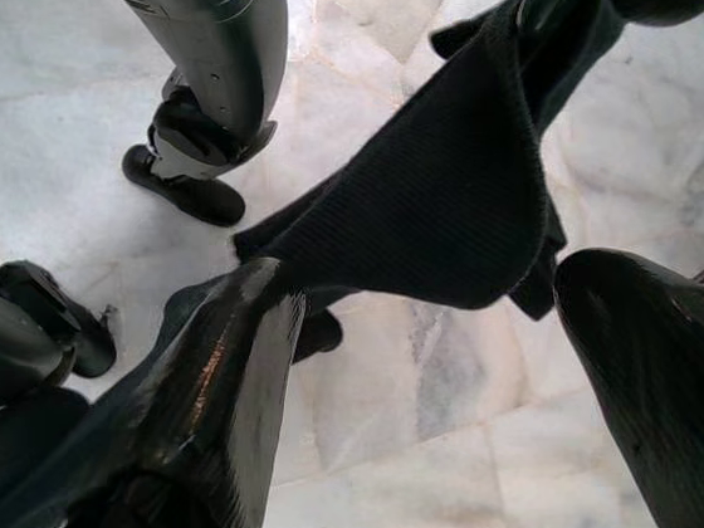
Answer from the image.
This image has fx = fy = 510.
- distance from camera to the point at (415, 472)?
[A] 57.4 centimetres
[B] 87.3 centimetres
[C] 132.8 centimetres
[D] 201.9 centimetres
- B
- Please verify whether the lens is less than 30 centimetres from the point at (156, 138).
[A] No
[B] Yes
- A
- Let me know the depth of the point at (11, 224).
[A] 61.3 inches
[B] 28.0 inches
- B
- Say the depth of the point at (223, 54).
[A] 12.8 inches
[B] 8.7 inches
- A
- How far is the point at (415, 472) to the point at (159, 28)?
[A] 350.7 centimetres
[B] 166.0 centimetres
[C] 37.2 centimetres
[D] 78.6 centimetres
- D
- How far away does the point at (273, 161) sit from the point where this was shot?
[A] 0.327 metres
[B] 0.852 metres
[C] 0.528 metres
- B
